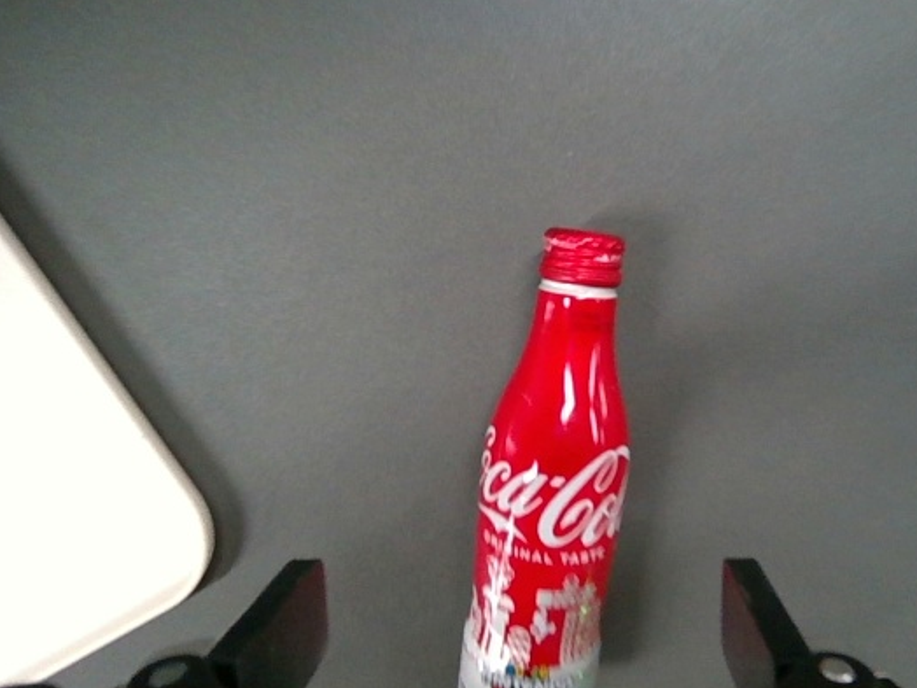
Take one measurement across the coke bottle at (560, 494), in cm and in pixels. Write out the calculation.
Actual size ≈ 4.9 cm
Opposite edges: (480, 484), (624, 502)
Apparent size = √((624 − 480)² + (502 − 484)²) = 145 px
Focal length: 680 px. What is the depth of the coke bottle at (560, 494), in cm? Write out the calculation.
Depth = focal length × actual size ÷ apparent size = 680 × 4.9 ÷ 145 = 23.0 cm
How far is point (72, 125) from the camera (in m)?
0.248
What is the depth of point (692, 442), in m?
0.266
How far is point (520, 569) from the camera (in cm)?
22.1
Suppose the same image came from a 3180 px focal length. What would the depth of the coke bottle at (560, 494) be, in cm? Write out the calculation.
Depth = focal length × actual size ÷ apparent size = 3180 × 4.9 ÷ 145 = 107.5 cm
